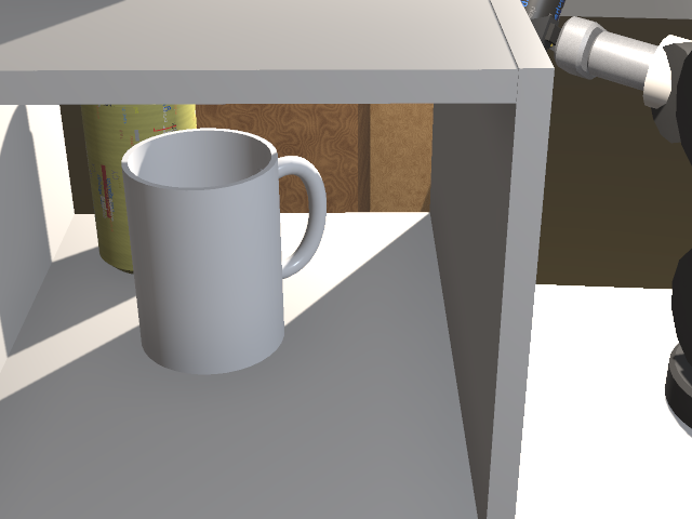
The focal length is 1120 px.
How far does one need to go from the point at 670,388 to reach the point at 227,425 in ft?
1.589

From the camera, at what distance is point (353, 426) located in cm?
53.2

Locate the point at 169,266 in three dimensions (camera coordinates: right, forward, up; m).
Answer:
(-0.085, 0.543, -0.003)

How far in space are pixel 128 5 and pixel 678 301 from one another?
0.600 metres

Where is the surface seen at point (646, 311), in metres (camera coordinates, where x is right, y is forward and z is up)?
(0.280, 1.038, -0.049)

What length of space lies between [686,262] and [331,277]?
0.349m

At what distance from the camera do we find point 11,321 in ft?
1.945

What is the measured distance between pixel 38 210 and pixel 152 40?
11.45 inches

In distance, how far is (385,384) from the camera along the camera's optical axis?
0.562 metres

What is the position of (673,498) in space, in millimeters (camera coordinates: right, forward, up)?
(239, 810, -175)

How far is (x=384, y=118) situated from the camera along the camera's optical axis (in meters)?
1.754

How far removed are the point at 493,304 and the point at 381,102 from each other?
3.94 inches

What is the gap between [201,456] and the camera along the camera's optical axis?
51.3cm

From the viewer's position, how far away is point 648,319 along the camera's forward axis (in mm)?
1026

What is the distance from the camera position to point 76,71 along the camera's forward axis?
355 mm

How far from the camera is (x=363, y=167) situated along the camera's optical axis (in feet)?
5.376

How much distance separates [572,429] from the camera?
883mm
